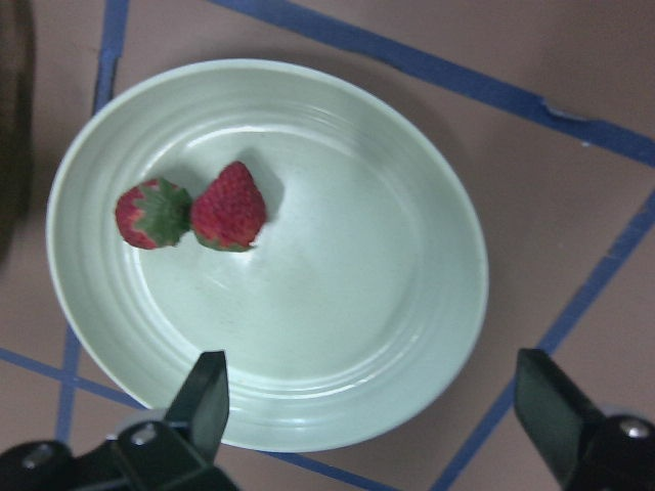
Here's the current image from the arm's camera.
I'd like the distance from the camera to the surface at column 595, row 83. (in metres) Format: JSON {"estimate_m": 0.181}
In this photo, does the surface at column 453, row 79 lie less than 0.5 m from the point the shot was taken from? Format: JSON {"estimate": true}
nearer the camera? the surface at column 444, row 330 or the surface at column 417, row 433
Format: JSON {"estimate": "surface at column 444, row 330"}
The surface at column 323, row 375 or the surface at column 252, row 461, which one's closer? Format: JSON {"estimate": "surface at column 323, row 375"}
